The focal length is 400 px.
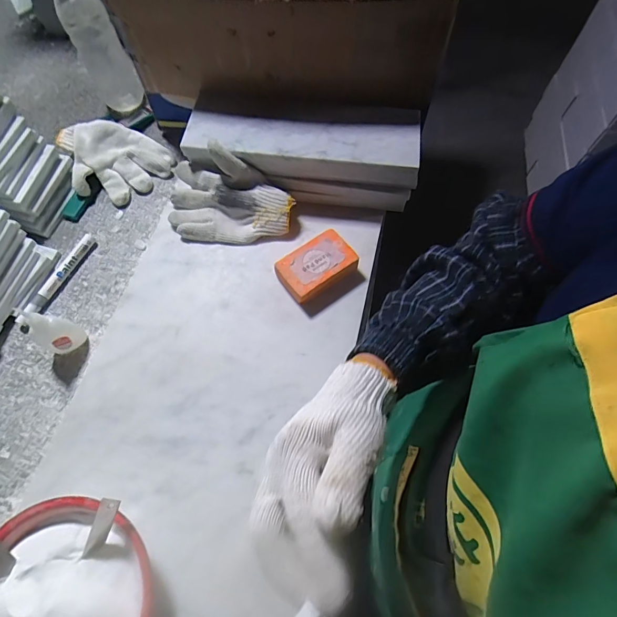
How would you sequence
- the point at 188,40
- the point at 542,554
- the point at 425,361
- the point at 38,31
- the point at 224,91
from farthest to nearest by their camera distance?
the point at 38,31
the point at 224,91
the point at 188,40
the point at 425,361
the point at 542,554

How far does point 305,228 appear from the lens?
0.553 meters

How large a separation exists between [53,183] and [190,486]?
465 millimetres

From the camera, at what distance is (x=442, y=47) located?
0.508m

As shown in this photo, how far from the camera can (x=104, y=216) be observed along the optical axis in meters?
0.575

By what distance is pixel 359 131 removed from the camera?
509mm

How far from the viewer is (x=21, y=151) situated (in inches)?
20.69

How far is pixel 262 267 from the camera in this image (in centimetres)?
52.5

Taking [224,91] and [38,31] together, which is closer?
[224,91]

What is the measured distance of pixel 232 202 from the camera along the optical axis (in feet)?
1.731

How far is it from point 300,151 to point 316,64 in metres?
0.140

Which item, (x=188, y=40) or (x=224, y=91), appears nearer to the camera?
(x=188, y=40)

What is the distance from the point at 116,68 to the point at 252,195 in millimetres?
309

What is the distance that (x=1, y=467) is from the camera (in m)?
0.438

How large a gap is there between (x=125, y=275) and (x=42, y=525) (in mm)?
298

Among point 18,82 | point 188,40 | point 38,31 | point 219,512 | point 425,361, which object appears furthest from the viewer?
point 38,31

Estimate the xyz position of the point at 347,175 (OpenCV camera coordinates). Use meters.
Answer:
(0.050, -0.173, 0.518)

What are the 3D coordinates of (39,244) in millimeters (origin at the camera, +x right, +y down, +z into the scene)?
(-374, -89, 552)

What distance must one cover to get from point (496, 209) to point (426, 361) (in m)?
0.136

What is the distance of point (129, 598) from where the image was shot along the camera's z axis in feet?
1.157

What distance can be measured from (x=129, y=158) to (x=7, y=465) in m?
0.432

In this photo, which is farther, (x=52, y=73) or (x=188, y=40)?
(x=52, y=73)

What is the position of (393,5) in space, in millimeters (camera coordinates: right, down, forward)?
(93, -330, 433)
